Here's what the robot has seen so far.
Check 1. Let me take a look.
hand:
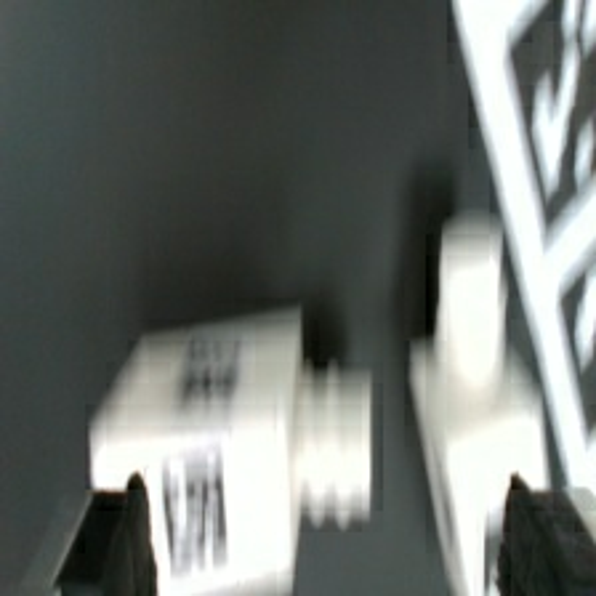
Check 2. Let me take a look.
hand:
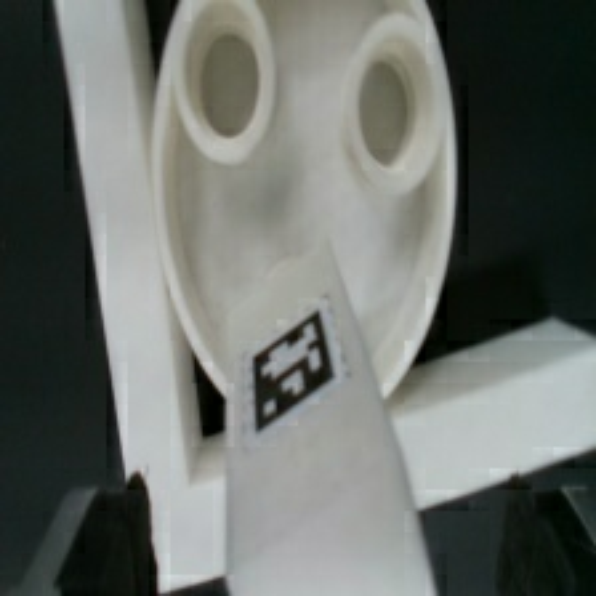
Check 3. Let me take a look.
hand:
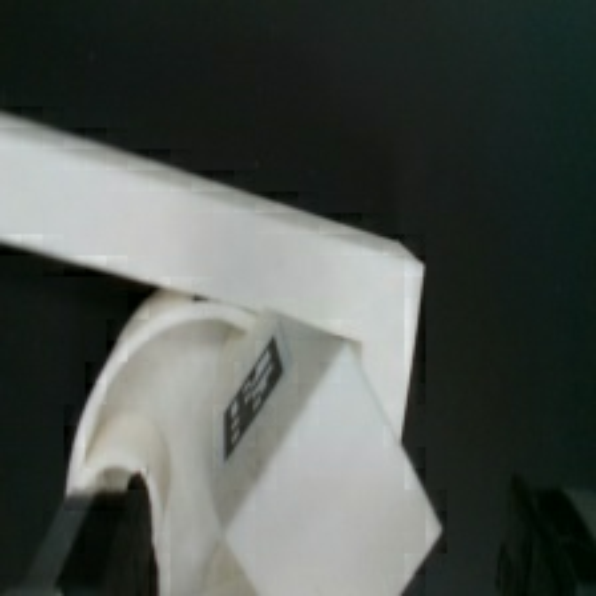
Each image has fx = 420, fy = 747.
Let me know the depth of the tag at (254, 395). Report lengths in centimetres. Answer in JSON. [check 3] {"value_cm": 11.8}
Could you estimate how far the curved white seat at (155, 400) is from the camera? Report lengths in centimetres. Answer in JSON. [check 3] {"value_cm": 17.3}
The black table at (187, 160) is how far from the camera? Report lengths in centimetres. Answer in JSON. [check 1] {"value_cm": 15.6}
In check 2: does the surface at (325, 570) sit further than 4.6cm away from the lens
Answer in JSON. {"value": true}
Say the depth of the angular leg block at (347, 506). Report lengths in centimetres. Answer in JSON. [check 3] {"value_cm": 9.3}
